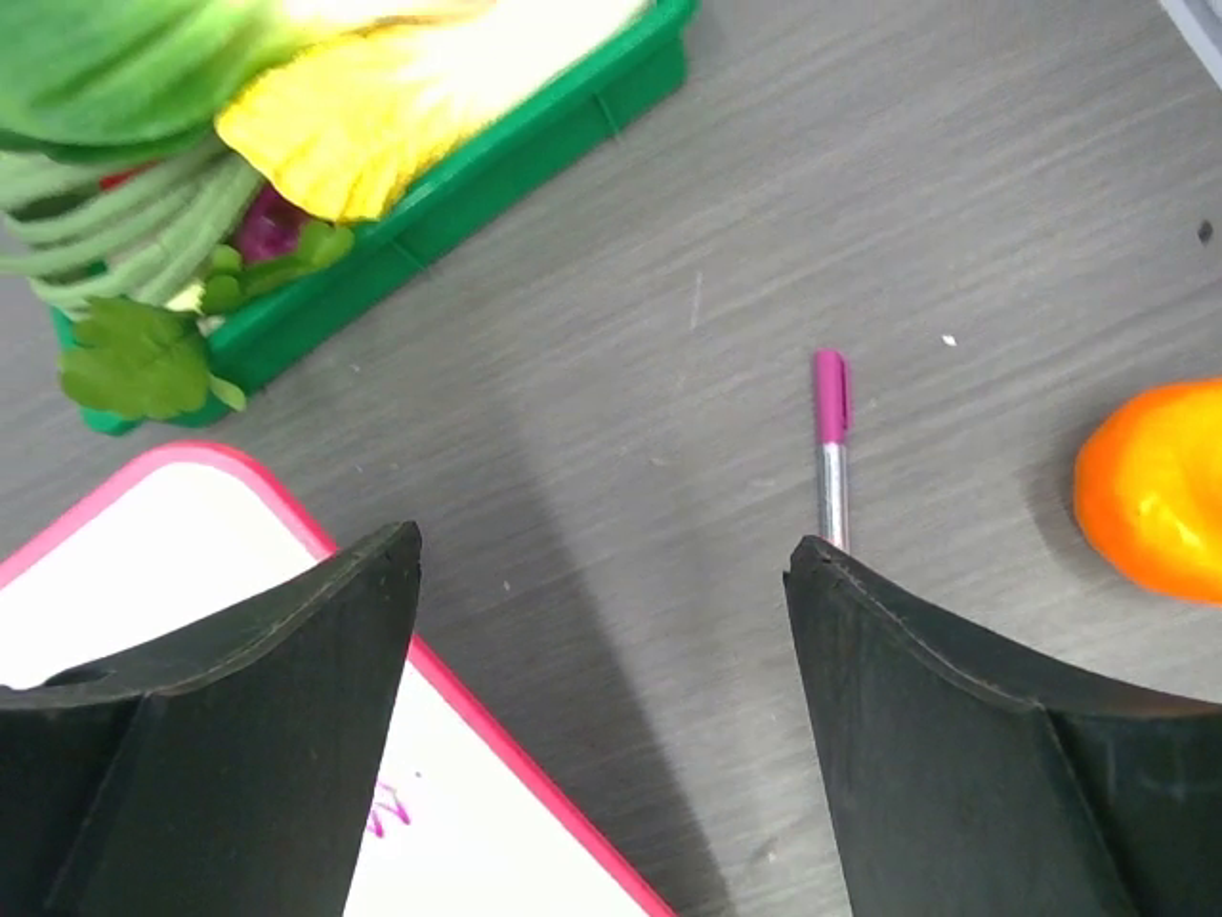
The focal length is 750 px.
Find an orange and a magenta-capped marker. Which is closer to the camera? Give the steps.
Orange: at (1148, 472), depth ≈ 24.2 cm
Magenta-capped marker: at (833, 419), depth ≈ 32.5 cm
Comparison: 24.2 < 32.5
Answer: orange
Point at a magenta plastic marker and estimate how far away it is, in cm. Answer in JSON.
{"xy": [829, 367], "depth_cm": 32.9}
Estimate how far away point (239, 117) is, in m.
0.307
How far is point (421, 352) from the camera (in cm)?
39.9
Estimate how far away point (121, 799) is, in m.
0.060
